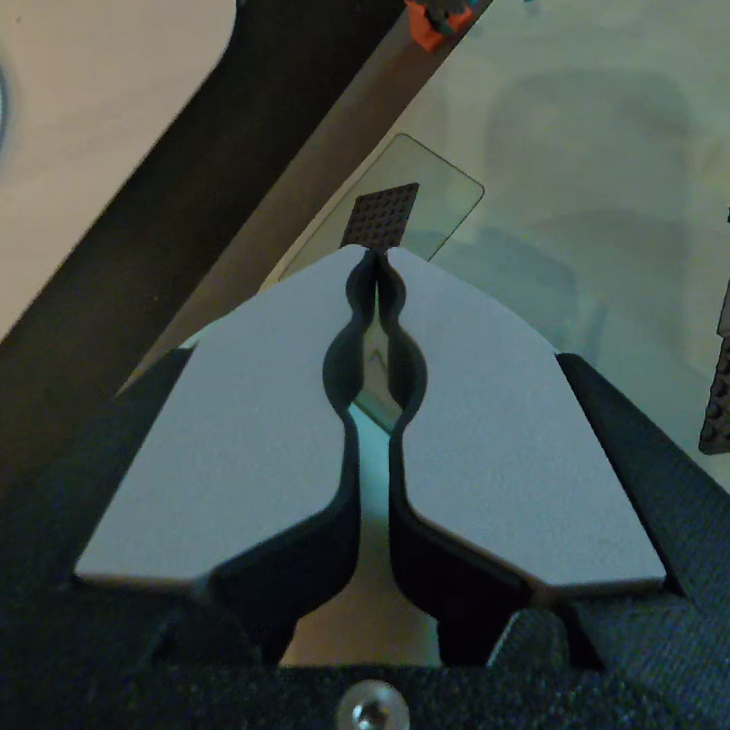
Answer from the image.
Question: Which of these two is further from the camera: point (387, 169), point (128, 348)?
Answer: Point (128, 348).

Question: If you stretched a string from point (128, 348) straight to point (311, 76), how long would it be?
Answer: About 9.8 cm.

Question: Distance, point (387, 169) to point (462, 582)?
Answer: About 12.0 cm.

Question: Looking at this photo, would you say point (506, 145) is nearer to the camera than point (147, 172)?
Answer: Yes.

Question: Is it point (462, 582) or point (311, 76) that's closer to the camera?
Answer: Point (462, 582).

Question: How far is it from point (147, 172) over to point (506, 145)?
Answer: About 11.1 cm.

